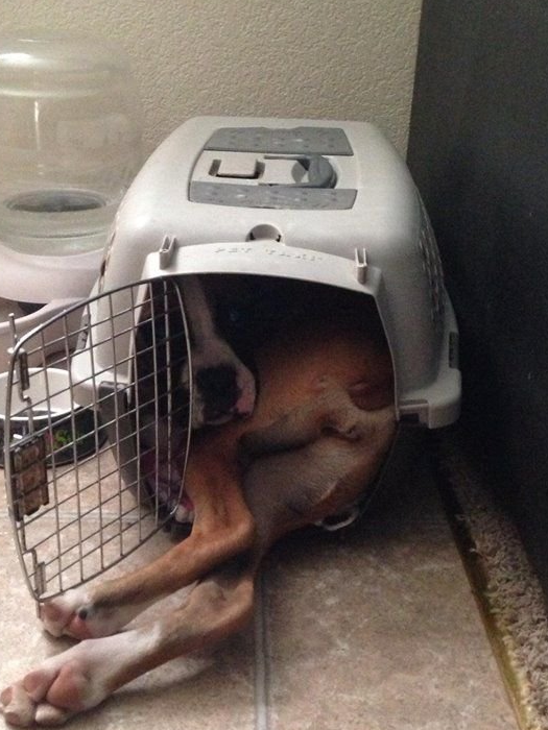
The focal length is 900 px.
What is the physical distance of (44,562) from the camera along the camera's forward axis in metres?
0.97

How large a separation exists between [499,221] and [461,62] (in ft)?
1.05

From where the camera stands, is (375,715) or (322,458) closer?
(375,715)

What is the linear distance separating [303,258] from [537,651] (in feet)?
1.55

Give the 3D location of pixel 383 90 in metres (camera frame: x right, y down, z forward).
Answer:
(0.20, -0.51, 1.69)

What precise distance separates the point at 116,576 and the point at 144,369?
0.81 feet

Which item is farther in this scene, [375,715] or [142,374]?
[142,374]

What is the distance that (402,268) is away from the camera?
39.4 inches

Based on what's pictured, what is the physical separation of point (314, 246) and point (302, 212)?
0.19 ft

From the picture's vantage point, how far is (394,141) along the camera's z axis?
1736 millimetres

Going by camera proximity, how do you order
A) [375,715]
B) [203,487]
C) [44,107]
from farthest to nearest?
[44,107] > [203,487] > [375,715]

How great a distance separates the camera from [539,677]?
2.91ft

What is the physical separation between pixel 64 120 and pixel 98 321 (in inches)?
30.1

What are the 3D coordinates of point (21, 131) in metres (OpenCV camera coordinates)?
(-0.46, -0.43, 1.65)

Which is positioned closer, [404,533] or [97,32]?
[404,533]

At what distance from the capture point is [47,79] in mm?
1619

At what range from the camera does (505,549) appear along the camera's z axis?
108 centimetres

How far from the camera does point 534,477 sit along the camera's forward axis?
94 centimetres

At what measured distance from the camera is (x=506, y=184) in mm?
1054

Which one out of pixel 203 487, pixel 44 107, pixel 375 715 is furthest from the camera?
pixel 44 107

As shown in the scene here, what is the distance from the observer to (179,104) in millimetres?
1699

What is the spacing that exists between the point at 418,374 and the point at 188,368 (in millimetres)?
265

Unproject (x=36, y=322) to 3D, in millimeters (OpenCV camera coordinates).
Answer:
(-371, -66, 1396)
